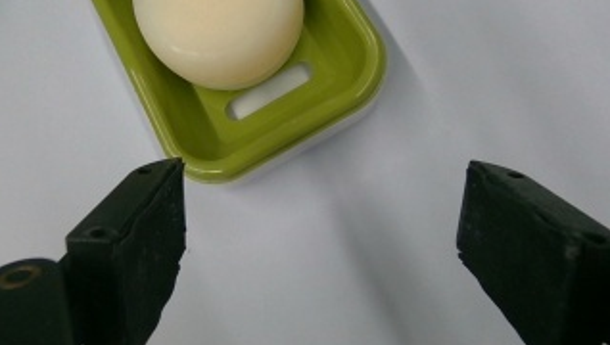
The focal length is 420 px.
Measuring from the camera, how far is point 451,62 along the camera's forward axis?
0.186 m

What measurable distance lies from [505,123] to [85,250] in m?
0.170

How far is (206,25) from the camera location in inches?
5.83

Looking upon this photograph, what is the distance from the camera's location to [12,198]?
19.6 centimetres

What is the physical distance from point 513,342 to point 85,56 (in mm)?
232

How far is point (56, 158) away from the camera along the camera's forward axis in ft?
0.643

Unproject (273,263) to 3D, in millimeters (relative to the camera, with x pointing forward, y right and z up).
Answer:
(181, -14, -39)

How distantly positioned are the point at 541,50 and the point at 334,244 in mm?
123

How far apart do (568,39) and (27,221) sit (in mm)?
261

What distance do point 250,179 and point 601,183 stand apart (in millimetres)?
145

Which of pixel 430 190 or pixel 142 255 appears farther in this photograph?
pixel 430 190

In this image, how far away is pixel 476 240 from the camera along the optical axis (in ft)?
0.310

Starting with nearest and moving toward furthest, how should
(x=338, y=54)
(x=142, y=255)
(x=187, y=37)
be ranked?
(x=142, y=255) → (x=187, y=37) → (x=338, y=54)

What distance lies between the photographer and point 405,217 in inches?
7.05

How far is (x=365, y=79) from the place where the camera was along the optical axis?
0.154m

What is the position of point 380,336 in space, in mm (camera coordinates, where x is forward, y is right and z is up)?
(174, 30, -67)

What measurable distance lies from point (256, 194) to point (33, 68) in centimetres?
13.5

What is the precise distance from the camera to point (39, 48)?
0.670 ft

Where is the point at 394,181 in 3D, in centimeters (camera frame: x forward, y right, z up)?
(18.1, 3.8, -0.4)

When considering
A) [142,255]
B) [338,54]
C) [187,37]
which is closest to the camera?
[142,255]

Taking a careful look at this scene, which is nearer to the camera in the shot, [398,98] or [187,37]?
[187,37]

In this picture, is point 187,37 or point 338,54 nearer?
point 187,37

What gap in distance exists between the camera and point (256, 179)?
0.610 ft
